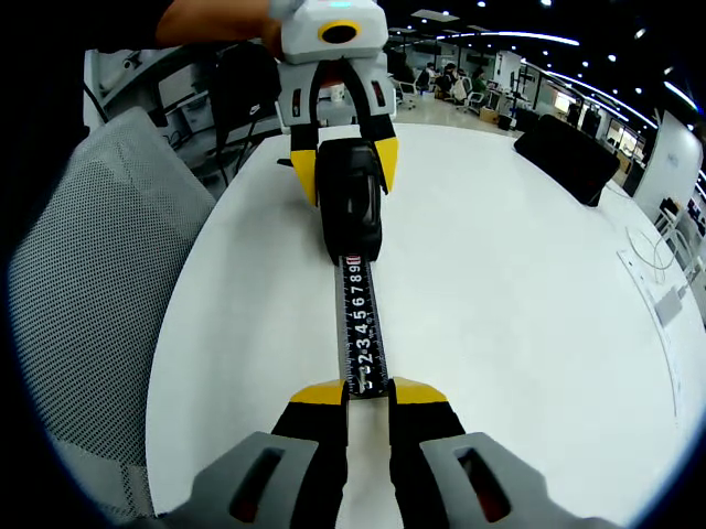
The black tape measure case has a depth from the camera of 15.2cm.
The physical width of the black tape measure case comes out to 4.4cm.
